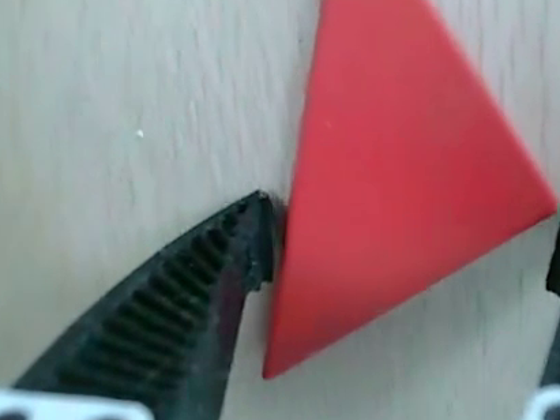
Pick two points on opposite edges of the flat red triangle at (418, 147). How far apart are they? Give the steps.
Physical size ≈ 4.6 cm
Edge pixels: (301, 129), (536, 166)
Size in the image = √((536 − 301)² + (166 − 129)²) = 238 px
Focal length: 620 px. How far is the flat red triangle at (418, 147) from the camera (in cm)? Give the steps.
Depth = focal length × physical size / size in the image = 620 × 4.6 / 238 = 12.0 cm
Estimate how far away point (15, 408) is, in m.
0.074
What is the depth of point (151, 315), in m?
0.094
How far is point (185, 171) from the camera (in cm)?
11.8
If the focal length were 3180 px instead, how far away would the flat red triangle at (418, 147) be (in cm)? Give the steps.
Depth = focal length × physical size / size in the image = 3180 × 4.6 / 238 = 61.5 cm
